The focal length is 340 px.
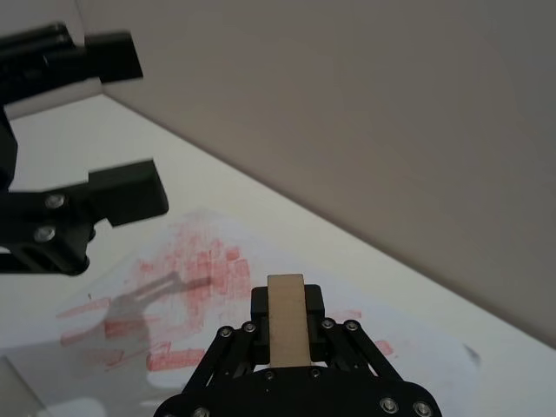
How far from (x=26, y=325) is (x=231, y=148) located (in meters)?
0.255

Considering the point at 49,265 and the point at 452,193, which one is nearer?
the point at 49,265

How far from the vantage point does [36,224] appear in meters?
0.098

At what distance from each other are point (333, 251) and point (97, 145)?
0.339m

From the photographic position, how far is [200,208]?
355mm

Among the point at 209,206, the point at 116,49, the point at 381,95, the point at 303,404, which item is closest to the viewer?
the point at 303,404

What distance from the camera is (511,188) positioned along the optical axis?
0.715 ft

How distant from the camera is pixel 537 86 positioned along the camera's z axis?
0.183 m

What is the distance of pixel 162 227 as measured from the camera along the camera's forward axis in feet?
1.111

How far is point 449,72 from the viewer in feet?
0.691

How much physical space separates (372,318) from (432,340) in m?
0.045

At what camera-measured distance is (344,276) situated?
0.293 meters

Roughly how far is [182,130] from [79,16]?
0.240 meters

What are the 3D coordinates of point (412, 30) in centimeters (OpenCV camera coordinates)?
(8.4, -11.2, 21.4)

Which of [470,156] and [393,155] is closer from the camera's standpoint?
[470,156]

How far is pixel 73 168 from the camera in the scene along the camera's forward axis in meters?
0.414

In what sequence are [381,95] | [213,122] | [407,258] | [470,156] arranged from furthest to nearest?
[213,122]
[407,258]
[381,95]
[470,156]

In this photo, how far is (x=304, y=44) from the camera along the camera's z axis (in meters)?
0.274

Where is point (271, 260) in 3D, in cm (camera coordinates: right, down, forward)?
(-0.7, 4.6, 30.7)

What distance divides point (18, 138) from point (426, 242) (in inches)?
21.04

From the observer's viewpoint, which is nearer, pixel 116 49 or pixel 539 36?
pixel 116 49

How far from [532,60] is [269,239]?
0.229 m

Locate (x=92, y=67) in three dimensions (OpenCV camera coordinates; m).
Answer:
(-0.078, -0.059, 0.142)
